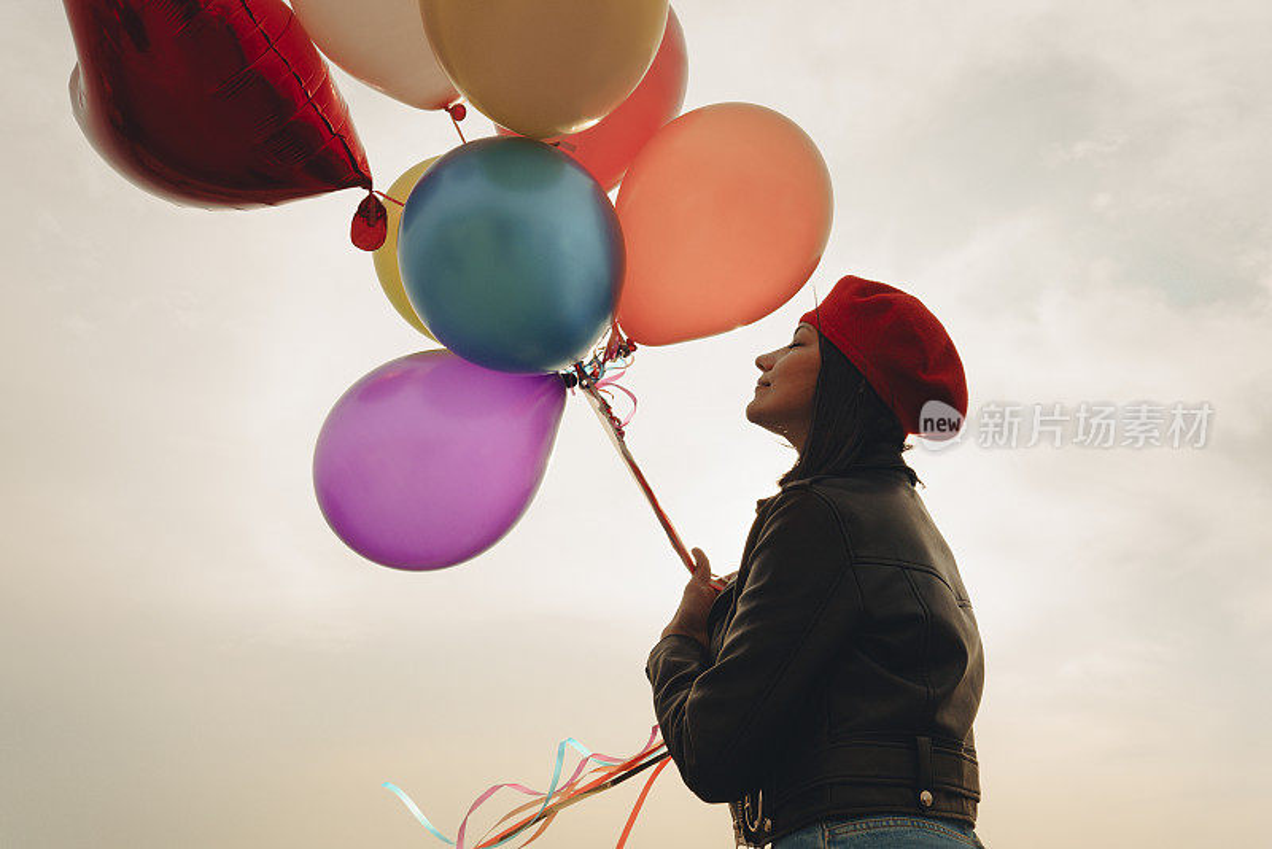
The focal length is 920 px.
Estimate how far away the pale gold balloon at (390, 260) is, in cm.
186.9
